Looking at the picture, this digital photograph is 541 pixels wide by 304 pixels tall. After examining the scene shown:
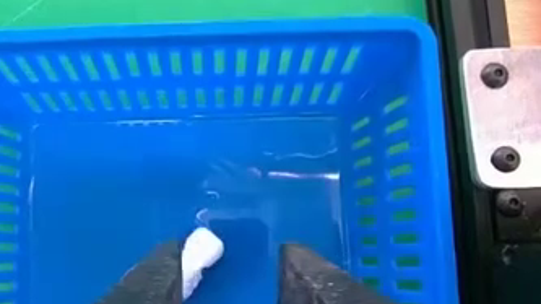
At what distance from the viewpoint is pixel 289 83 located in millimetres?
188

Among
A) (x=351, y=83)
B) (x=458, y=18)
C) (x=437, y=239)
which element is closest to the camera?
(x=437, y=239)

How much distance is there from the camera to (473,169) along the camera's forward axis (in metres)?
0.192

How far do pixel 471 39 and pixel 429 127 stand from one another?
2.68 inches

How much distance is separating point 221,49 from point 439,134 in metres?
0.068

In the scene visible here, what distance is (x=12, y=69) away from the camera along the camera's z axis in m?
0.161

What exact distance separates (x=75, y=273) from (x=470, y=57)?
16.3 cm

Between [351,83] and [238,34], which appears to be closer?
[238,34]

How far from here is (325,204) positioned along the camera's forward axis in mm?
206

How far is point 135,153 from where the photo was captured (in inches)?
7.94

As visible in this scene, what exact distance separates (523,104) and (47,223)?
0.580 ft

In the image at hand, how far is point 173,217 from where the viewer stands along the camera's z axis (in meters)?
0.199

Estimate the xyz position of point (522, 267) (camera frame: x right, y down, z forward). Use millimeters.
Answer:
(74, 35, 167)

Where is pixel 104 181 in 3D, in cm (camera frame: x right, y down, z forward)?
(-6.4, 1.1, 19.8)

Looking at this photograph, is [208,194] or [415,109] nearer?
[415,109]

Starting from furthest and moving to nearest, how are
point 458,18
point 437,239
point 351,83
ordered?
point 458,18
point 351,83
point 437,239

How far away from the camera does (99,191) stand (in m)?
0.197

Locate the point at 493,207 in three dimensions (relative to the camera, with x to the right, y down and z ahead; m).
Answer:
(0.075, 0.019, 0.193)

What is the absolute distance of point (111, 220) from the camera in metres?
0.196

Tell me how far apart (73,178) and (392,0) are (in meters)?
0.145

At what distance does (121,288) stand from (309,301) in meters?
0.030

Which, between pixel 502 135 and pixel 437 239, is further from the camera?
pixel 502 135

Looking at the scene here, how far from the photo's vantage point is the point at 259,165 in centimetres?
20.5
